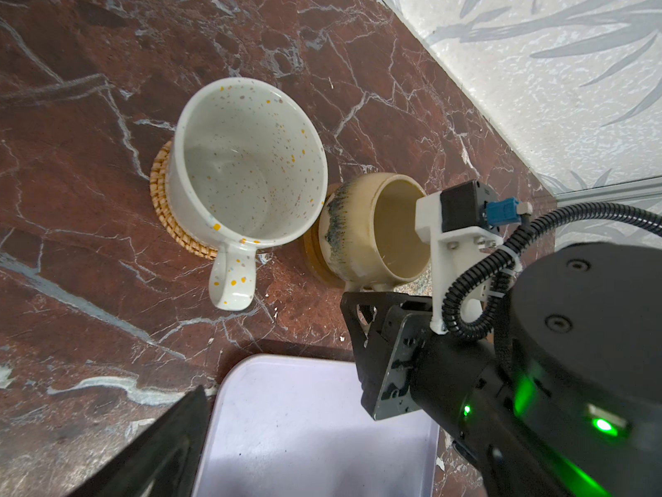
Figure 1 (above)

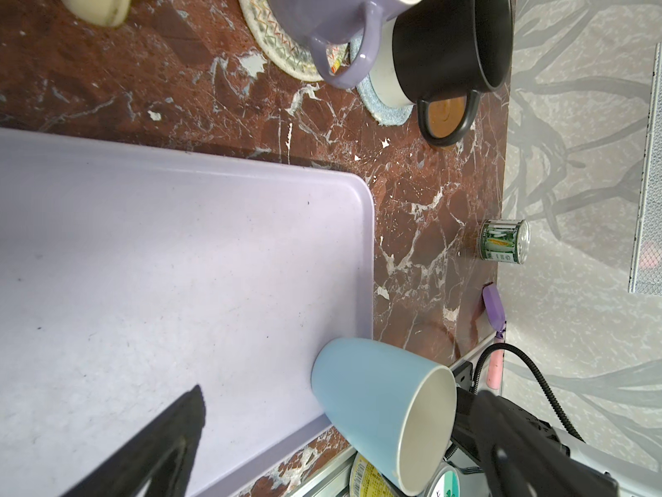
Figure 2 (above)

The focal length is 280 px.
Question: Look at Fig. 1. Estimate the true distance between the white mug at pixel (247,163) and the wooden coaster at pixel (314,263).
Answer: 11 centimetres

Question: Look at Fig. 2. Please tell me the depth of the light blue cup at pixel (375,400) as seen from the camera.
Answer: 19 centimetres

